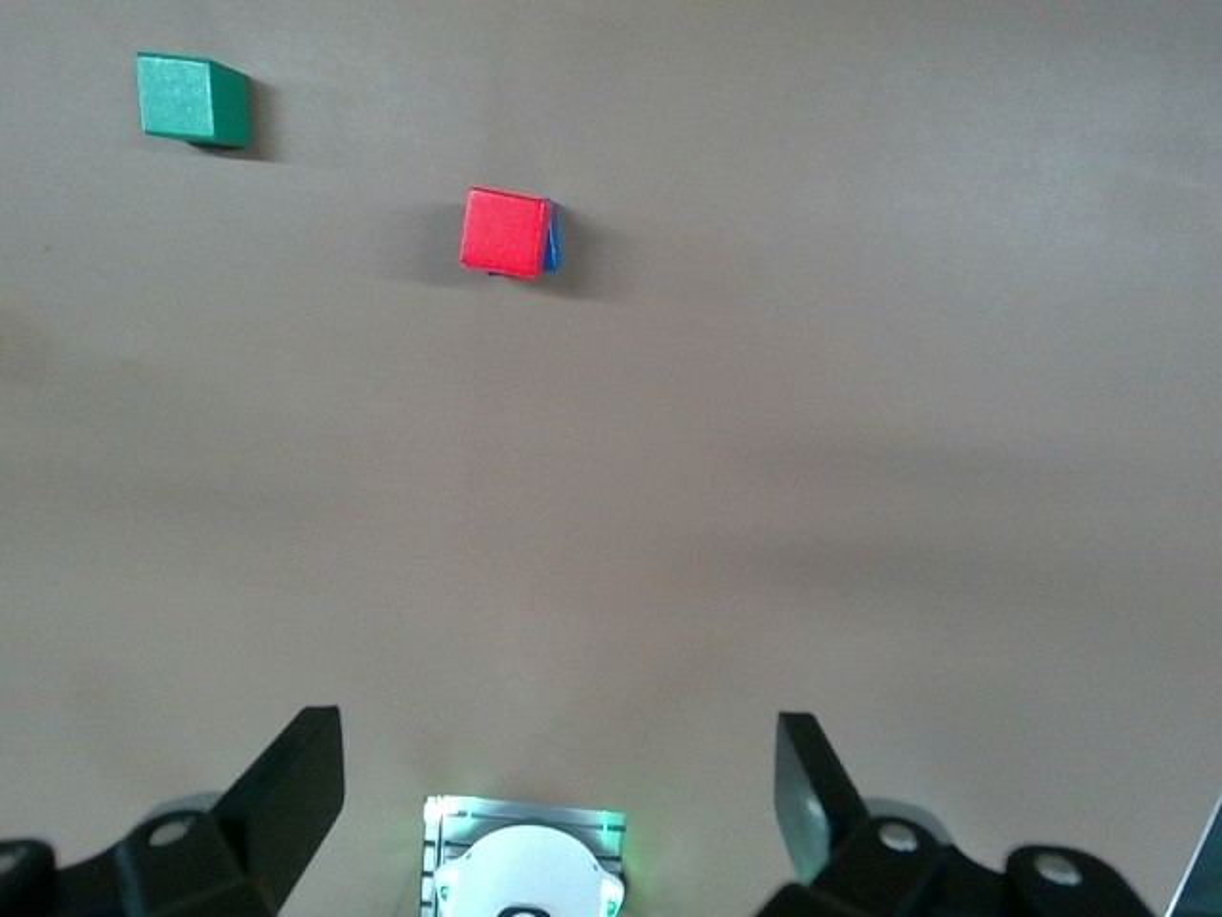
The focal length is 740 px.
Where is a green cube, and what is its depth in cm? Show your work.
Location: (193, 100)
Edge pixels: (188, 140), (197, 59)
Size in the image = sqrt((197 - 188)^2 + (140 - 59)^2) = 81 px
Real size ≈ 5.2 cm
Distance from the camera = focal length * real size / size in the image = 740 * 5.2 / 81 = 47.5 cm
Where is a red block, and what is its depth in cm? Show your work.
Location: (506, 224)
Edge pixels: (464, 225), (545, 241)
Size in the image = sqrt((545 - 464)^2 + (241 - 225)^2) = 83 px
Real size ≈ 5.2 cm
Distance from the camera = focal length * real size / size in the image = 740 * 5.2 / 83 = 46.4 cm
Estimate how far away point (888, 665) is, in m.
0.673
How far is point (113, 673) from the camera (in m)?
0.671
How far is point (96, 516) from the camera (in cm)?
62.7
